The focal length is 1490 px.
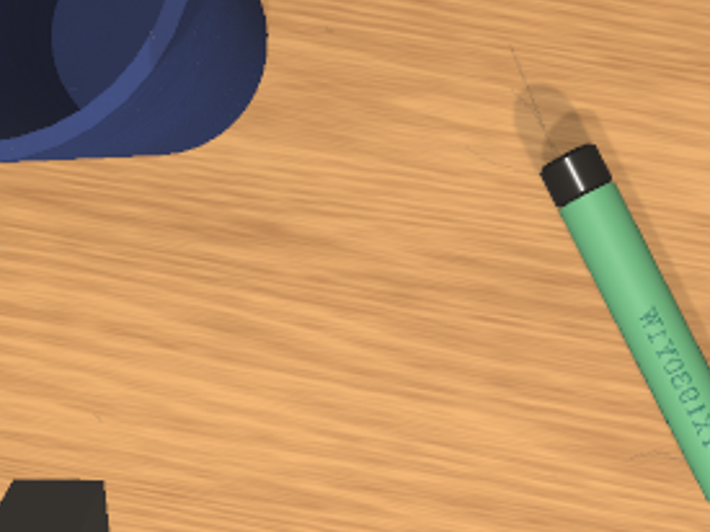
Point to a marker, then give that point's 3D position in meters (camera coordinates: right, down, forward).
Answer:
(659, 339), at (0.061, 0.015, 0.296)

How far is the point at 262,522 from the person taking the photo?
320 mm

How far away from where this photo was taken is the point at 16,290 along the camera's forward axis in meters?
0.328

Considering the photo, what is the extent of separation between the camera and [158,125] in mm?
260

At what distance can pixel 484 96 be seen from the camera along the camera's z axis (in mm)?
315

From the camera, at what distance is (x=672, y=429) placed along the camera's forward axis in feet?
0.981
